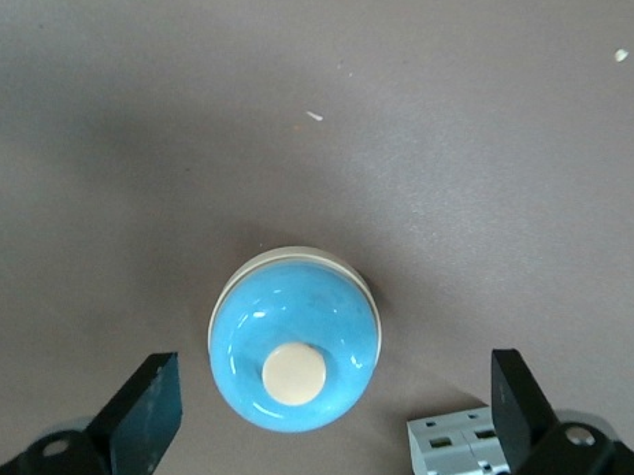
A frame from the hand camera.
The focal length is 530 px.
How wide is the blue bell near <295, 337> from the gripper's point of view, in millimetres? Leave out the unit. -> 60
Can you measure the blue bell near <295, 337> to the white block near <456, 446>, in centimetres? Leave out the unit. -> 7.3
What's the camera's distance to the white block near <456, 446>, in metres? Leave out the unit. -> 0.187
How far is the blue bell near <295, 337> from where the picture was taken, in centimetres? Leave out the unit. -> 16.8
